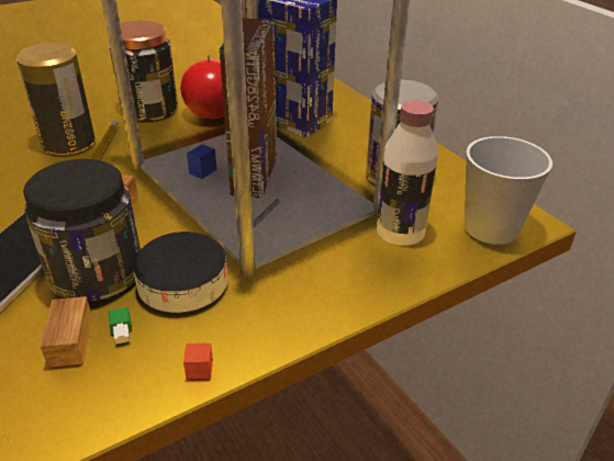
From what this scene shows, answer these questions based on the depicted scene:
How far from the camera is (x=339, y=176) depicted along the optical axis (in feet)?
2.49

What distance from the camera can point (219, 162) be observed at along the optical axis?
76.6cm

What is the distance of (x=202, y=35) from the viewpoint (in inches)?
44.58

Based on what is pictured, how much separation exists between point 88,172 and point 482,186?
372 millimetres

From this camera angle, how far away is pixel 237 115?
50.3 centimetres

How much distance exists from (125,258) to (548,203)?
2.427ft

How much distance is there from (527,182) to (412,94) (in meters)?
0.17

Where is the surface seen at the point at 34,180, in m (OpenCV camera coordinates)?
(-0.236, -0.043, 0.544)

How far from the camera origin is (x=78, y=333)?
0.51 m

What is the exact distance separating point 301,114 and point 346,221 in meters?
0.21

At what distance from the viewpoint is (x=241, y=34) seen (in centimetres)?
46.7

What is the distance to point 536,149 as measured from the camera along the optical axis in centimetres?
64.0

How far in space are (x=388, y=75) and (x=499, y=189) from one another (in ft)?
0.51

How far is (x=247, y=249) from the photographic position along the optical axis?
58.6cm

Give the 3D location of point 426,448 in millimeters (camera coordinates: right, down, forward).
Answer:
(298, 542, 1522)

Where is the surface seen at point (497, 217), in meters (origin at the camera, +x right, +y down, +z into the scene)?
(0.193, -0.013, 0.628)

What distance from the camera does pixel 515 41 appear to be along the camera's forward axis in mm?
992

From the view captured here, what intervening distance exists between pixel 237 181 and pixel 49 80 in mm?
326
